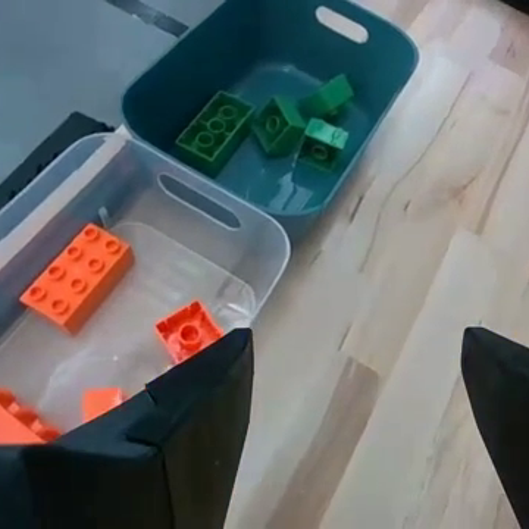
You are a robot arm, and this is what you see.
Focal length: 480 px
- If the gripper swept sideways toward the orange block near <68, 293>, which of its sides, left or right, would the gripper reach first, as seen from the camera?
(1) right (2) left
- 1
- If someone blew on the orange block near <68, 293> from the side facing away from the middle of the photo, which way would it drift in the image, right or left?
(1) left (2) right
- 2
